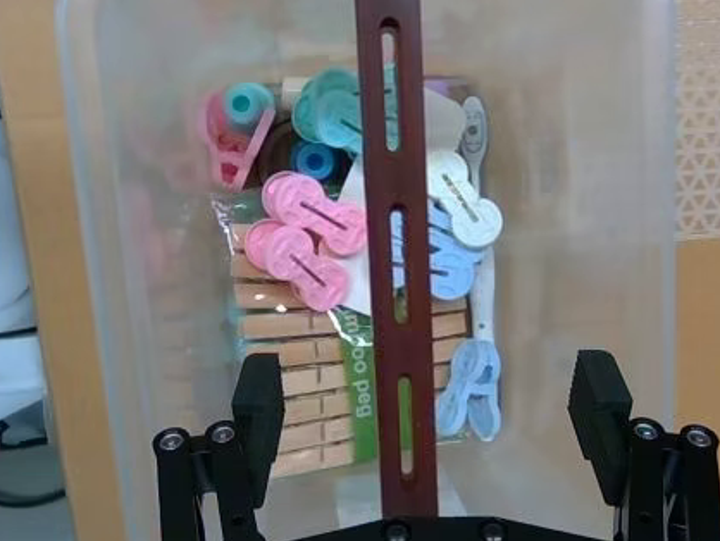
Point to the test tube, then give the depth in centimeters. can't see any test tube
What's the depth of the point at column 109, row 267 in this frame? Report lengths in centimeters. 21.5 cm
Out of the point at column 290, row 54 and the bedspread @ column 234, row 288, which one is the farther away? not in frame
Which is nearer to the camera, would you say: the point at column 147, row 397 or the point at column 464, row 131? the point at column 147, row 397
